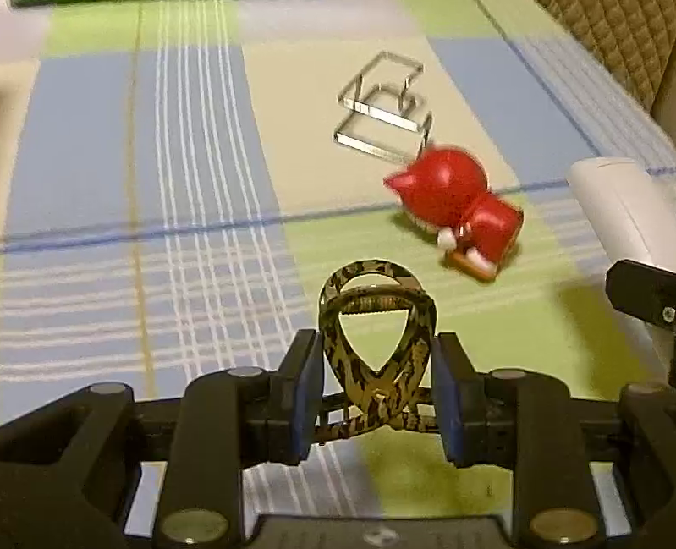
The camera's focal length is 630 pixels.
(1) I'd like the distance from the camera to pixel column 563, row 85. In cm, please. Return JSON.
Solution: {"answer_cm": 45.6}
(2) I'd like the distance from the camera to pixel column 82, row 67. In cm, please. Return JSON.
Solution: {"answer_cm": 39.2}
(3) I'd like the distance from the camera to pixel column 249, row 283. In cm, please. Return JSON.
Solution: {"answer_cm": 29.9}
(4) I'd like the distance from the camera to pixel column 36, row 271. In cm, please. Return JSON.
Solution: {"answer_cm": 28.4}
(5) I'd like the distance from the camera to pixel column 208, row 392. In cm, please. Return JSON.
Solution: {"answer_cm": 10.2}
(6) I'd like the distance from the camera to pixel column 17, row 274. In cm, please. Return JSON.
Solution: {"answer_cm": 28.1}
